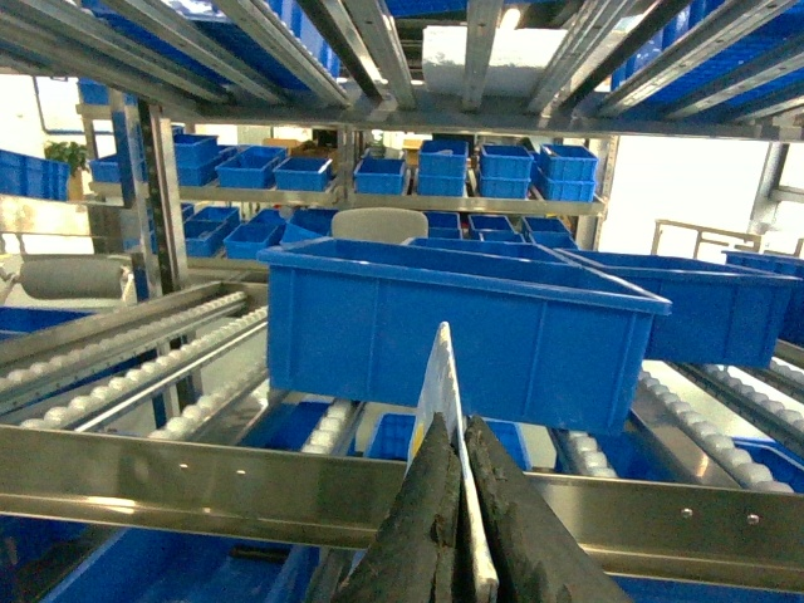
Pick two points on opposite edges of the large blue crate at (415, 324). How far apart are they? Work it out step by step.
True span: about 43.0 cm
Endpoints: (270, 305), (642, 356)
Span in the image = sqrt((642 - 270)^2 + (356 - 305)^2) = 375 px
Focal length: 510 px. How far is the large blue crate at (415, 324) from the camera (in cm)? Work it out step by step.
Distance = focal length * true span / span in the image = 510 * 43.0 / 375 = 58.5 cm
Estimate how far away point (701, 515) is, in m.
0.473
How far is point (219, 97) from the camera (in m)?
1.163
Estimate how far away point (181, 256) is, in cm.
124.0
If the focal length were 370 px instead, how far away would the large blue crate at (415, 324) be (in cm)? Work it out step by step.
Distance = focal length * true span / span in the image = 370 * 43.0 / 375 = 42.4 cm
